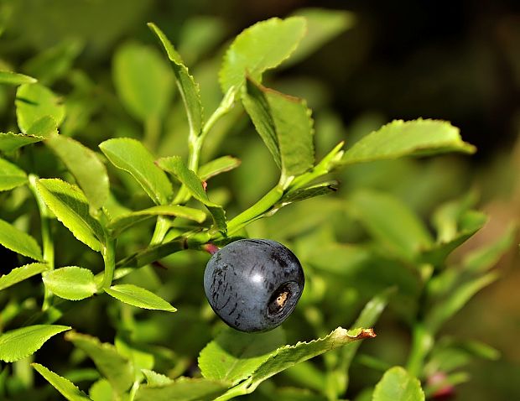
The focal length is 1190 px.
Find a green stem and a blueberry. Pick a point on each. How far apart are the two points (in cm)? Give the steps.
Green stem: pixel (45, 236), depth ≈ 10.9 cm
Blueberry: pixel (253, 283), depth ≈ 10.1 cm
Offset across the image ≈ 1.9 cm
Depth offset = 10.9 - 10.1 = 0.8 cm
Distance = √(offset across the image² + depth offset²) = √(1.9² + 0.8²) = 2.1 cm
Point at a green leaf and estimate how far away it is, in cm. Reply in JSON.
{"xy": [408, 142], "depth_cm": 9.7}
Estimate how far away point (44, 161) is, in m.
0.117
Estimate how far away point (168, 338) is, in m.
0.136
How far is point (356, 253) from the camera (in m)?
0.139
